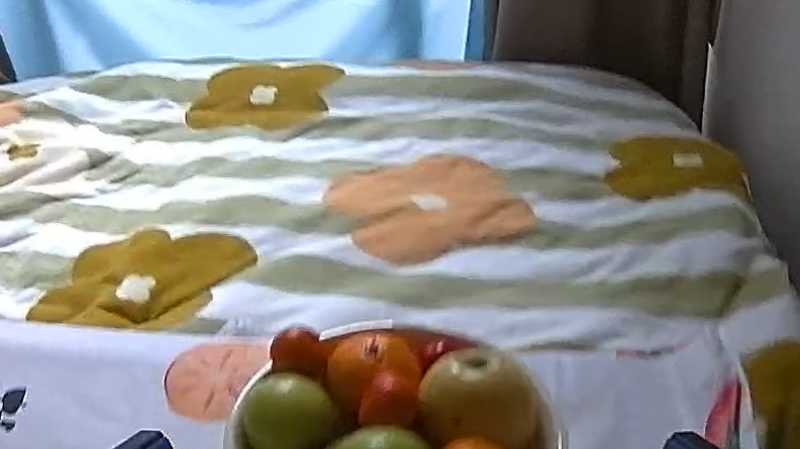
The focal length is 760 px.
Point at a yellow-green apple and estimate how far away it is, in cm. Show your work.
Position in the image: (479, 398)
Edges: (419, 389), (539, 408)
Apparent size = √((539 − 419)² + (408 − 389)²) = 121 px
Actual size ≈ 7.0 cm
Depth = focal length × actual size ÷ apparent size = 760 × 7.0 ÷ 121 = 44.0 cm
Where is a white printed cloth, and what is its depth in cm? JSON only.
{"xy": [19, 406], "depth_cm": 48.2}
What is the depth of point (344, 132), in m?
1.227
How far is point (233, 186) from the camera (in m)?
1.095
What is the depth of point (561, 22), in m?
1.539
